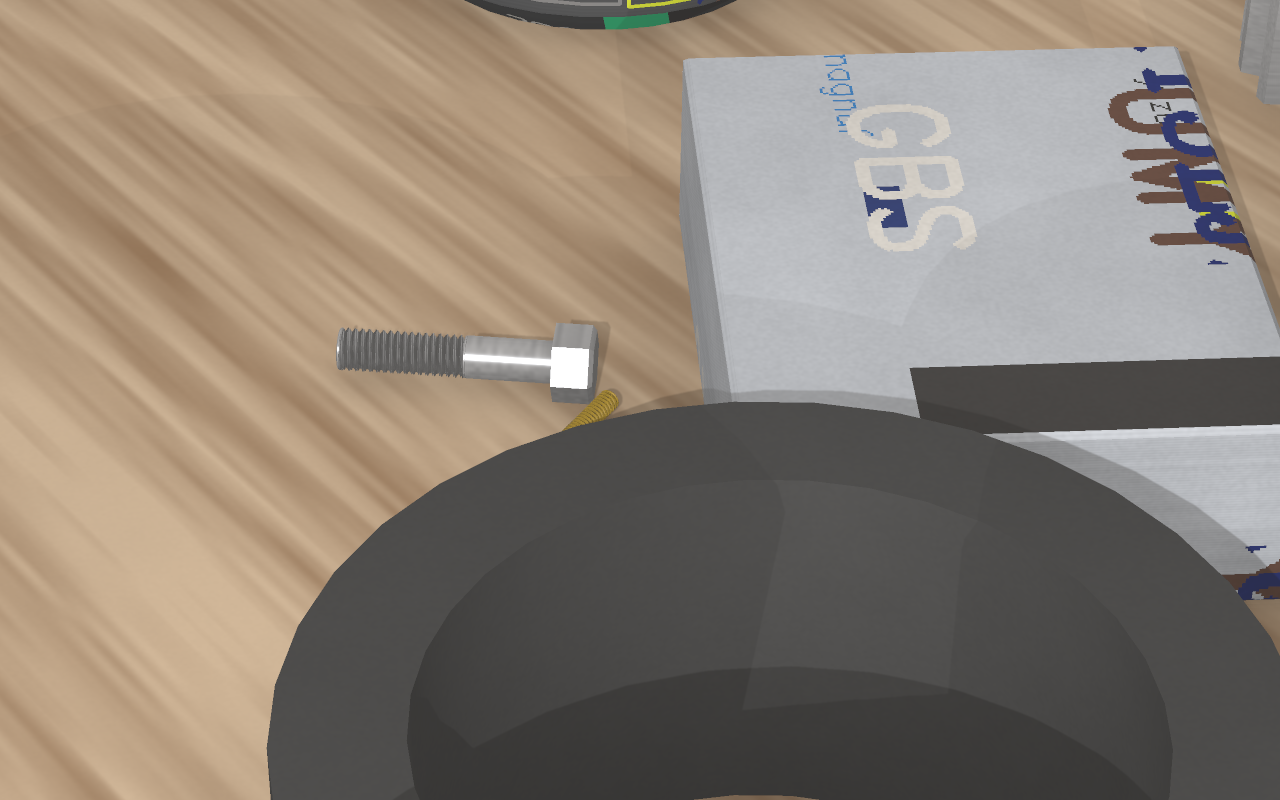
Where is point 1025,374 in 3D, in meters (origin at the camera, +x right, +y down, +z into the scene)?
(0.047, -0.003, 0.407)

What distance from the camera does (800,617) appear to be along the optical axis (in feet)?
1.219

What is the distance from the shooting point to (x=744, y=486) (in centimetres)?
36.0

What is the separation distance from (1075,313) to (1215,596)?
0.079 m

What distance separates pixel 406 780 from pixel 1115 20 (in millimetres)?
247

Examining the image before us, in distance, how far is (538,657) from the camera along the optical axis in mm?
362

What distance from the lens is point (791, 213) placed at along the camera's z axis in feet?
1.423

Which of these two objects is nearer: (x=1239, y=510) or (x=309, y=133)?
(x=1239, y=510)

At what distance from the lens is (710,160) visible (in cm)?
44.3

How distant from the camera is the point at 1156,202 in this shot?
437 millimetres

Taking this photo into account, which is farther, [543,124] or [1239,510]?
[543,124]

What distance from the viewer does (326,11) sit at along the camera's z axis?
52.6cm

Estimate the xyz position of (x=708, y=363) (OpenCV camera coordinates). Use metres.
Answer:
(0.009, -0.005, 0.437)

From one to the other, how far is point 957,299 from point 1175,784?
0.357 ft

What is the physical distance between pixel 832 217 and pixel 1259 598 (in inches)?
2.91

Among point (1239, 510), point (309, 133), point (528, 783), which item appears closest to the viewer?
point (528, 783)

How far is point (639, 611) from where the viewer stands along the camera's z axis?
36.7cm
